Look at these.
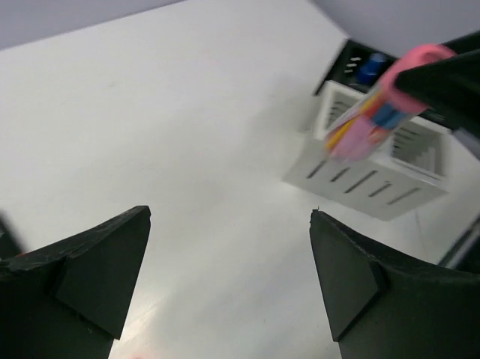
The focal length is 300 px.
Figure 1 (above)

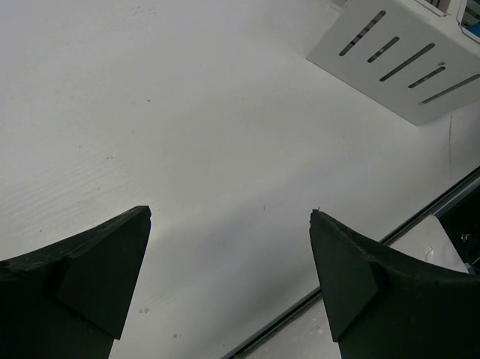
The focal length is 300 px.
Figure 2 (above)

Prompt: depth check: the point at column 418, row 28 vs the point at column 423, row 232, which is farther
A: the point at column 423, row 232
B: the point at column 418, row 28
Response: A: the point at column 423, row 232

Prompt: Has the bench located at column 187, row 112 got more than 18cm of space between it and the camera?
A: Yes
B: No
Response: A: Yes

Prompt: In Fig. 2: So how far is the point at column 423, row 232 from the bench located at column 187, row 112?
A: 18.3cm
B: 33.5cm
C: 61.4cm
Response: B: 33.5cm

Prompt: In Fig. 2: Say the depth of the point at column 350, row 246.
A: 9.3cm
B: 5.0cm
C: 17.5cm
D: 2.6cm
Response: A: 9.3cm

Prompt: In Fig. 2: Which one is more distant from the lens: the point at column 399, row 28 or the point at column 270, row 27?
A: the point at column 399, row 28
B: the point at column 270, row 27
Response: B: the point at column 270, row 27

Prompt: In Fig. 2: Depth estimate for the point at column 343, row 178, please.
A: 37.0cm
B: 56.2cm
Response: A: 37.0cm

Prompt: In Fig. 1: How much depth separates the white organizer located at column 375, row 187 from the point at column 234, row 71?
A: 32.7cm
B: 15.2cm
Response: B: 15.2cm

